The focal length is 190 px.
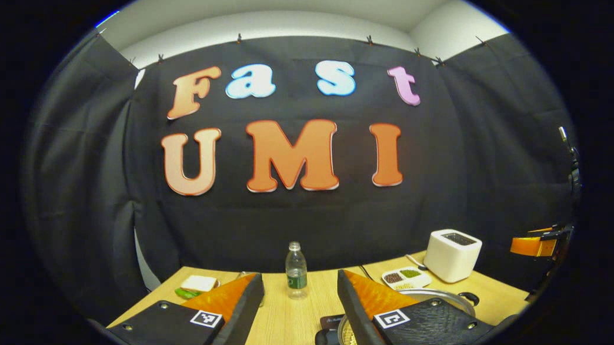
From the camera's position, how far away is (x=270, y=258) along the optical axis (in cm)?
72.7

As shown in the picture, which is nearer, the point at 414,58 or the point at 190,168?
the point at 190,168

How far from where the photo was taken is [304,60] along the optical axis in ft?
2.498

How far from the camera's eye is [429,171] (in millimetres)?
778

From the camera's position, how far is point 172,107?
2.294 feet

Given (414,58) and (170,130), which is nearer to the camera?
(170,130)

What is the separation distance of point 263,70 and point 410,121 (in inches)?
29.39

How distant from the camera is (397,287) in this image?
16.74 inches

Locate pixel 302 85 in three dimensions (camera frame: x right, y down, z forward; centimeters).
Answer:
(-1.5, -44.1, 75.7)

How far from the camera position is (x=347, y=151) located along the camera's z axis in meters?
0.751

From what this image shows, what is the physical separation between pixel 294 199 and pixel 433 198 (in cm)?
68.3

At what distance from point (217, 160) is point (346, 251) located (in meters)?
0.713

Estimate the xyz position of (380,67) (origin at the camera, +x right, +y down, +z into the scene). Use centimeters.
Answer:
(39.1, -63.1, 78.9)

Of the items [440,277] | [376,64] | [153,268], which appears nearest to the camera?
[440,277]

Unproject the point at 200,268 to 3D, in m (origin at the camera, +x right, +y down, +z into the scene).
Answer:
(-0.522, 0.534, 0.706)

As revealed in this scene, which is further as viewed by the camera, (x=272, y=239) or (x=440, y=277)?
(x=272, y=239)

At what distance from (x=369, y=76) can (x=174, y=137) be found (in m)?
0.976

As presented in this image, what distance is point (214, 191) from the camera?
0.714 metres

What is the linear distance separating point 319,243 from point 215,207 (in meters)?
0.474

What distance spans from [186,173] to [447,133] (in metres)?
1.310

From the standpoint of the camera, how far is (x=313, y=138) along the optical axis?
744 millimetres

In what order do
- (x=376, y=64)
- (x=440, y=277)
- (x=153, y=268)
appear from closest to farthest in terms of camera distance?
1. (x=440, y=277)
2. (x=153, y=268)
3. (x=376, y=64)

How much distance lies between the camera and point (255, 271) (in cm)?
72.2
